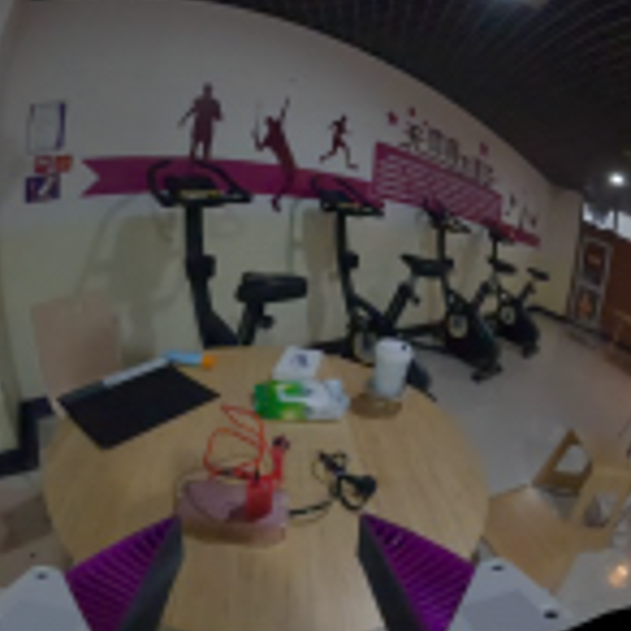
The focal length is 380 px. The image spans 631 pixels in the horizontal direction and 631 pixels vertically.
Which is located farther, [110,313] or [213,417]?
[110,313]

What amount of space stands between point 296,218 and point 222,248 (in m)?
0.605

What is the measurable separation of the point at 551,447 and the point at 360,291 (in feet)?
6.700

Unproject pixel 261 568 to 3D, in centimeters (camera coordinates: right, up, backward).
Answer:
(-6.6, -33.6, -42.2)

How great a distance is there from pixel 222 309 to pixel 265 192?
0.854 metres

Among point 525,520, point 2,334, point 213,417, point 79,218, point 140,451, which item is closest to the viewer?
point 140,451

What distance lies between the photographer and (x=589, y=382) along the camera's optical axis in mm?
3563

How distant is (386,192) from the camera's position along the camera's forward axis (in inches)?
125.64

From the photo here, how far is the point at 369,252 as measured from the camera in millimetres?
3258

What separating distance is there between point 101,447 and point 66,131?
1.825 meters

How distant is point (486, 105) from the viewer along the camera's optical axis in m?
3.253

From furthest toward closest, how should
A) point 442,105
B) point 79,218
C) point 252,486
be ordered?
point 442,105
point 79,218
point 252,486

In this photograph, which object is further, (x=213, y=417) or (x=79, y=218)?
(x=79, y=218)

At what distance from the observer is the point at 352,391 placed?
0.956 meters

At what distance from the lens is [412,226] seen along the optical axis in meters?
3.535

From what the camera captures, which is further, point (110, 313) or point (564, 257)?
point (564, 257)

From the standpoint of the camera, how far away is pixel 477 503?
588 mm

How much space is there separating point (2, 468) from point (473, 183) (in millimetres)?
5025

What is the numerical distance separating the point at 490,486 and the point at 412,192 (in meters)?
2.640

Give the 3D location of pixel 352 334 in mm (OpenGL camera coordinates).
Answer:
(247, -124, -2527)

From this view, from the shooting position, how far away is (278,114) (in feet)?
7.640

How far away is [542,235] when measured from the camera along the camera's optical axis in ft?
20.314

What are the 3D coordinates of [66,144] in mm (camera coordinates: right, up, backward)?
(-1275, 1001, -1555)
